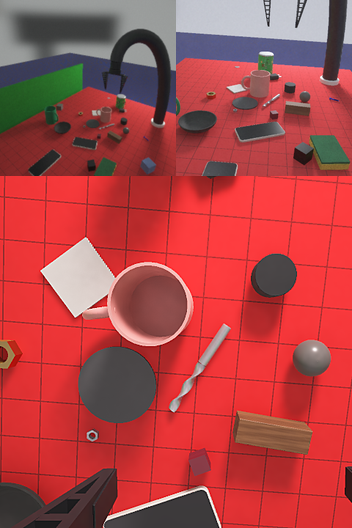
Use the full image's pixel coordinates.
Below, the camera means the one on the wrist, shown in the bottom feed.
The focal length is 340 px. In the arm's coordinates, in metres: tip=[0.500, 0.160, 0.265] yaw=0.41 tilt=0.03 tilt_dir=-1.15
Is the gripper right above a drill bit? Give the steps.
Drill bit: pixel (201, 365)
Where the gripper would land: (212, 366)
Gap right in the picture ≈ -0.013 m
Gap up in the picture ≈ 0.002 m
Picture right, in the arm's axes = (cos(yaw), sin(yaw)) = (cos(0.41), sin(0.41)) = (0.917, 0.399)
Picture up, in the arm's axes = (-sin(yaw), cos(yaw)) = (-0.399, 0.917)
Move = gap right × picture right + gap up × picture up = -0.013 × (0.917, 0.399) + 0.002 × (-0.399, 0.917) = (-0.013, -0.003) m
Goal = tip + move = (0.500, 0.160) + (-0.013, -0.003) = (0.487, 0.157) m
Length of the move = √((-0.013)² + (-0.003)²) = 0.013 m
Lined up (within 0.02 m)? 0.013 < 0.02, so yes
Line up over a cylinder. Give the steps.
Cylinder: pixel (273, 275)
Where the gripper would land: (212, 366)
Gap right in the picture ≈ 0.067 m
Gap up in the picture ≈ 0.105 m
Picture right, in the arm's axes = (cos(yaw), sin(yaw)) = (cos(0.41), sin(0.41)) = (0.917, 0.399)
Picture up, in the arm's axes = (-sin(yaw), cos(yaw)) = (-0.399, 0.917)
Move = gap right × picture right + gap up × picture up = 0.067 × (0.917, 0.399) + 0.105 × (-0.399, 0.917) = (0.020, 0.123) m
Goal = tip + move = (0.500, 0.160) + (0.020, 0.123) = (0.520, 0.283) m
Length of the move = √(0.020² + 0.123²) = 0.125 m
Lined up before the move (within 0.02 m)? 0.125 ≥ 0.02, so no
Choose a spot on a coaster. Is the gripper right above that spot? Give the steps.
Coaster: pixel (116, 384)
Where the gripper would land: (212, 366)
Gap right in the picture ≈ -0.117 m
Gap up in the picture ≈ -0.021 m
Picture right, in the arm's axes = (cos(yaw), sin(yaw)) = (cos(0.41), sin(0.41)) = (0.917, 0.399)
Picture up, in the arm's axes = (-sin(yaw), cos(yaw)) = (-0.399, 0.917)
Move = gap right × picture right + gap up × picture up = -0.117 × (0.917, 0.399) + (-0.021) × (-0.399, 0.917) = (-0.099, -0.066) m
Goal = tip + move = (0.500, 0.160) + (-0.099, -0.066) = (0.401, 0.094) m
Length of the move = √((-0.099)² + (-0.066)²) = 0.119 m
Lined up (within 0.02 m)? 0.119 ≥ 0.02, so no
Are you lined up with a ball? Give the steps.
Ball: pixel (311, 358)
Where the gripper would land: (212, 366)
Gap right in the picture ≈ 0.109 m
Gap up in the picture ≈ 0.015 m
Picture right, in the arm's axes = (cos(yaw), sin(yaw)) = (cos(0.41), sin(0.41)) = (0.917, 0.399)
Picture up, in the arm's axes = (-sin(yaw), cos(yaw)) = (-0.399, 0.917)
Move = gap right × picture right + gap up × picture up = 0.109 × (0.917, 0.399) + 0.015 × (-0.399, 0.917) = (0.094, 0.057) m
Goal = tip + move = (0.500, 0.160) + (0.094, 0.057) = (0.594, 0.217) m
Length of the move = √(0.094² + 0.057²) = 0.110 m
Lined up (within 0.02 m)? 0.110 ≥ 0.02, so no
